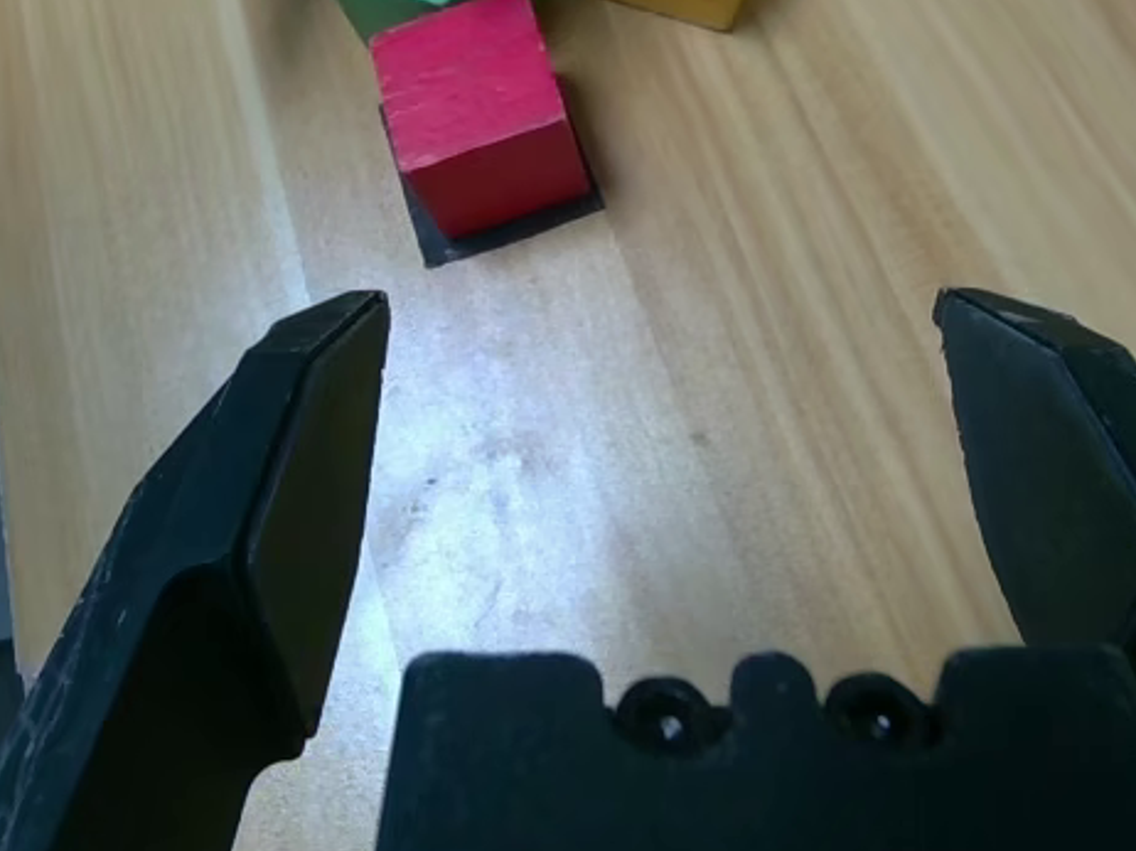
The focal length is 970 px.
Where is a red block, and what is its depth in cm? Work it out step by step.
Pixel: (473, 104)
Endpoints: (441, 13), (509, 219)
Apparent span = √((509 − 441)² + (219 − 13)²) = 217 px
Real span ≈ 5.3 cm
Distance from the camera = focal length × real span / apparent span = 970 × 5.3 / 217 = 23.7 cm
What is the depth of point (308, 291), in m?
0.25
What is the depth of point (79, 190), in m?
0.28
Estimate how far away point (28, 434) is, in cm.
25.0
